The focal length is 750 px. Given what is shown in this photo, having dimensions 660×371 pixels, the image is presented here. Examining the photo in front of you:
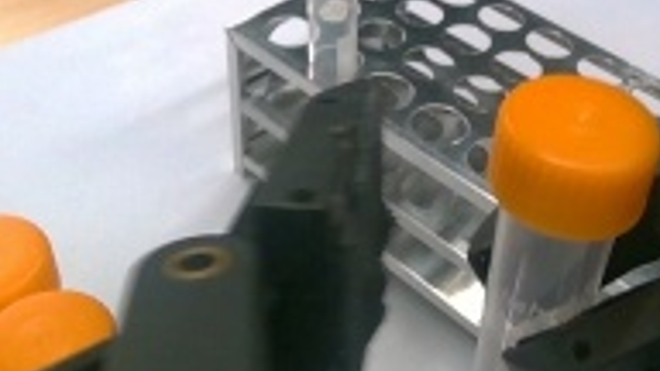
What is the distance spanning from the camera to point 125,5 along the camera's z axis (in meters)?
0.414

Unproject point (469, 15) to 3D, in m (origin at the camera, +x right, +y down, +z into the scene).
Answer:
(0.055, -0.067, 0.287)

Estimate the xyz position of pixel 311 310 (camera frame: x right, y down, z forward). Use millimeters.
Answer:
(-2, 13, 81)

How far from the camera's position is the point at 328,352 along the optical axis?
0.271ft

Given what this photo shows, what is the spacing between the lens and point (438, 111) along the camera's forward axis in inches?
9.70

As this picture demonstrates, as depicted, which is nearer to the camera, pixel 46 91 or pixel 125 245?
pixel 125 245

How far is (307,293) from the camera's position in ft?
0.262

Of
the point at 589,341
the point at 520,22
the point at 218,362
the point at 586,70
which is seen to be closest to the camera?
the point at 218,362

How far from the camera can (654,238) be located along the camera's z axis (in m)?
0.119

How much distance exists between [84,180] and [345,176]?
0.258 m

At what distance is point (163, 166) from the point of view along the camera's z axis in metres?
0.329

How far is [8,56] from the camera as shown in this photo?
1.234 ft

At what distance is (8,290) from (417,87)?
0.504 ft

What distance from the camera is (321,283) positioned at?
79 mm

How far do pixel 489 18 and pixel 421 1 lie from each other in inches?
1.12

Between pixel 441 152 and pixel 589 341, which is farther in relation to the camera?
pixel 441 152

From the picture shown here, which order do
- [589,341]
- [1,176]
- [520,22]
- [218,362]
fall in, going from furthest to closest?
[1,176] → [520,22] → [589,341] → [218,362]

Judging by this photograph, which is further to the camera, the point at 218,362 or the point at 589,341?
the point at 589,341

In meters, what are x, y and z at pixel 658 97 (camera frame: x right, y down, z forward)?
(0.120, -0.032, 0.258)

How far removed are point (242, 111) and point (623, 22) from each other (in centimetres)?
25.9

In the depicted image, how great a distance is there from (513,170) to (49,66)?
325 mm

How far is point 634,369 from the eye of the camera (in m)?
0.100

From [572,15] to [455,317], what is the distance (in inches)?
9.82
